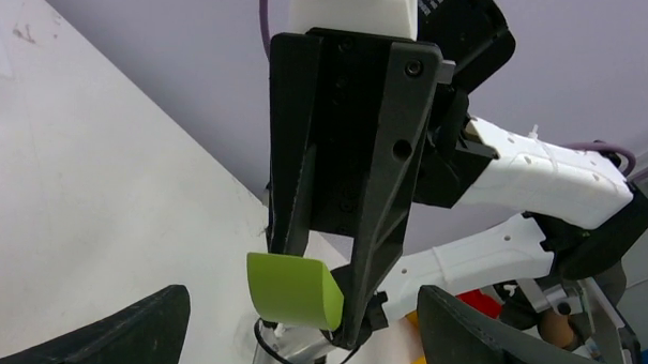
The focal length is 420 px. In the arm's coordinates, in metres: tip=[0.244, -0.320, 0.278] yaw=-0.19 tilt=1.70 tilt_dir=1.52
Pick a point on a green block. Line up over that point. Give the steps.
Green block: pixel (295, 290)
Going straight down, the gripper lands: below the picture
Gap right in the picture ≈ -0.007 m
Gap up in the picture ≈ 0.002 m
Picture right, in the arm's axes = (cos(yaw), sin(yaw)) = (cos(-0.19), sin(-0.19)) = (0.982, -0.189)
Picture up, in the arm's axes = (-sin(yaw), cos(yaw)) = (0.189, 0.982)
Move = gap right × picture right + gap up × picture up = -0.007 × (0.982, -0.189) + 0.002 × (0.189, 0.982) = (-0.006, 0.003) m
New position = tip + move = (0.244, -0.320) + (-0.006, 0.003) = (0.238, -0.317) m
Length of the move = √((-0.006)² + 0.003²) = 0.007 m
Lined up before the move (within 0.02 m)? 0.007 < 0.02, so yes
